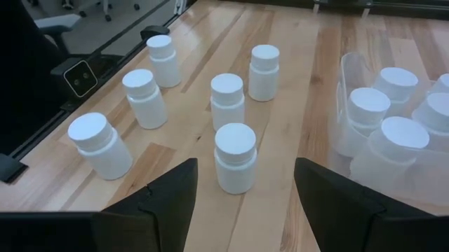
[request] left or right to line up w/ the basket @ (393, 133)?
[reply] Right
